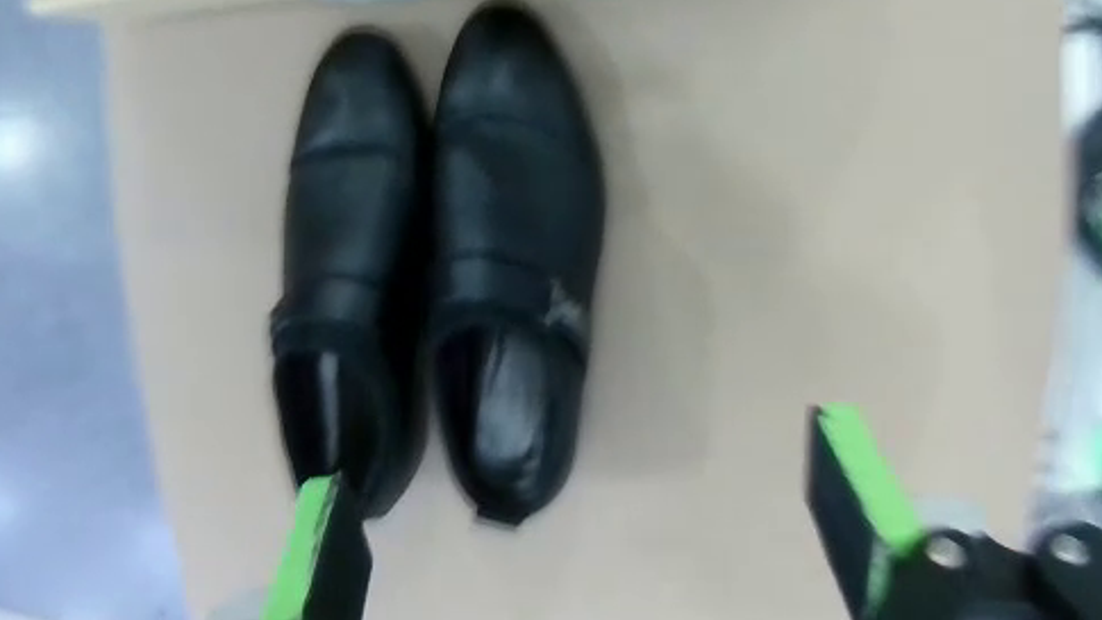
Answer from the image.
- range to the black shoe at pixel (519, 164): 40.9 cm
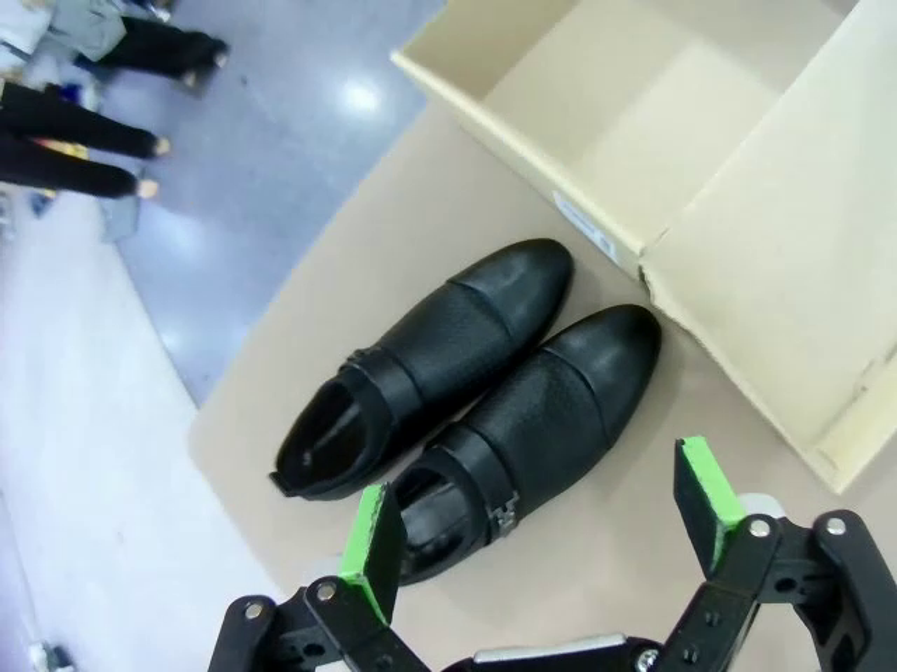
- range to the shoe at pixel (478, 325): 34.8 cm
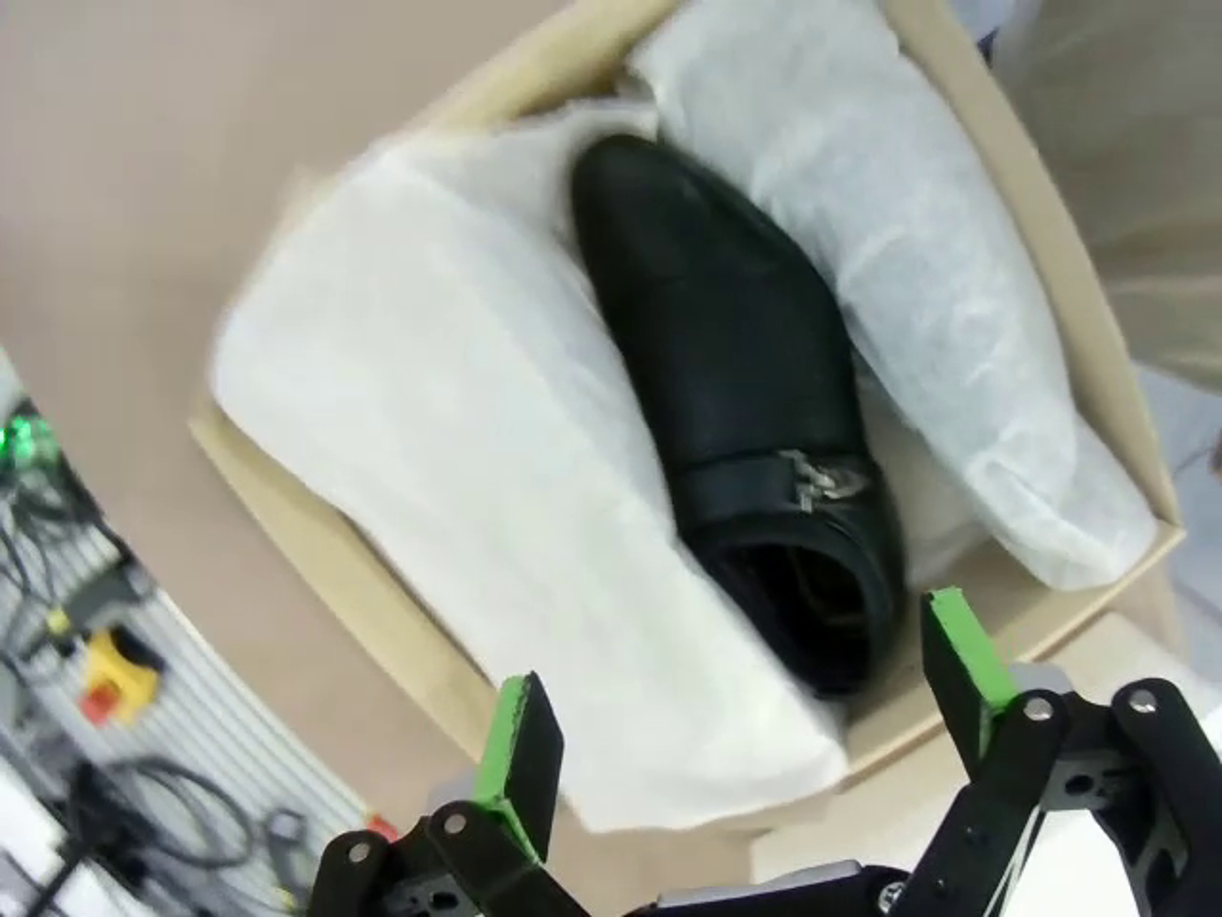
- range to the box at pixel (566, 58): 22.7 cm
